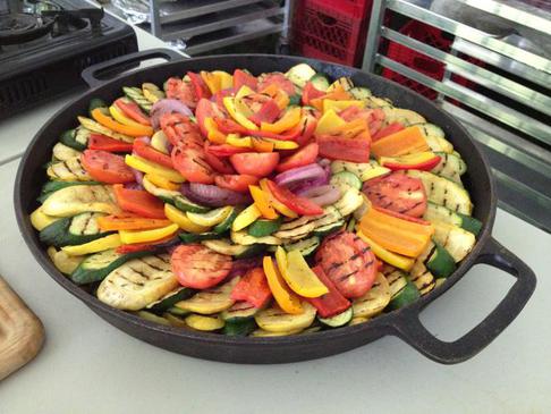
Find out if the skillet handle at (x=486, y=326) is farther than 1 m from the camera
(yes/no)

No

Find out if the orange bell pepper strip at (x=129, y=222) is farther than 0.52 m from the camera
(yes/no)

Yes

Find out if point (x=135, y=261) is farther than 0.6 m from the camera
(yes/no)

Yes

Find out if the grilled vegetable at (x=137, y=282) is farther than 1.6 m from the camera
(yes/no)

No

Find out if the sliced tomato at (x=348, y=263) is farther than 0.6 m from the camera
(yes/no)

Yes

Find out if point (x=219, y=170) is farther than 0.6 m from the camera
(yes/no)

Yes

Has point (x=225, y=125) got more than 0.4 m of space between it and the camera? (yes/no)

Yes

